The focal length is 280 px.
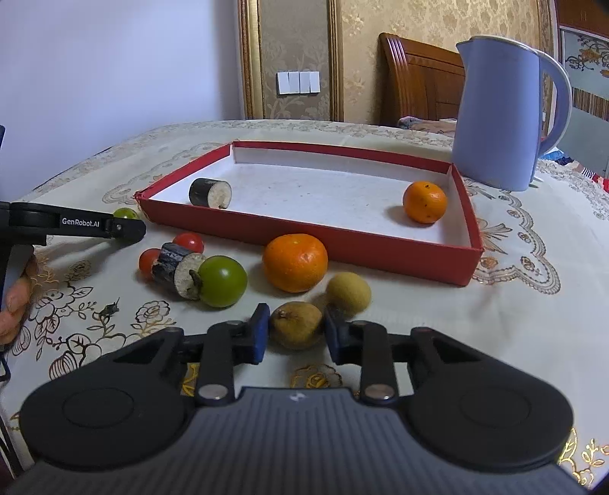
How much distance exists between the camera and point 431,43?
1115mm

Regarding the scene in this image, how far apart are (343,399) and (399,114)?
1295 mm

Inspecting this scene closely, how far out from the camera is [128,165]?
49.5 centimetres

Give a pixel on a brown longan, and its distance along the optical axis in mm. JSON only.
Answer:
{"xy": [297, 326], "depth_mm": 132}

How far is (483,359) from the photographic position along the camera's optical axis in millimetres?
62

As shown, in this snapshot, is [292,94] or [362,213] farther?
[292,94]

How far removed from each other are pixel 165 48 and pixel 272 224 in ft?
3.418

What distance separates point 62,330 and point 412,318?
25.3cm

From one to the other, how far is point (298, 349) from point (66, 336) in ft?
0.564

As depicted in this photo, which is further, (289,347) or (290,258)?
(290,258)

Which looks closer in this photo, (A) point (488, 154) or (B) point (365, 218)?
(B) point (365, 218)

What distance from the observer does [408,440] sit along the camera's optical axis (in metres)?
0.041

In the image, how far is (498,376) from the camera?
5.2cm

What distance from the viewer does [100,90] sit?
0.761 meters

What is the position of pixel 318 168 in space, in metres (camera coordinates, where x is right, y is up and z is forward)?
(0.029, 0.100, 0.380)

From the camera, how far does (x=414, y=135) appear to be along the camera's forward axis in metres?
0.577

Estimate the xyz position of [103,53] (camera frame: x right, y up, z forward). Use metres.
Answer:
(-0.723, 0.703, 0.691)

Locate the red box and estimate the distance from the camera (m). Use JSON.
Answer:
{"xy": [381, 251], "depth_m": 0.195}

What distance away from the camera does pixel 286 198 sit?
31.4 cm
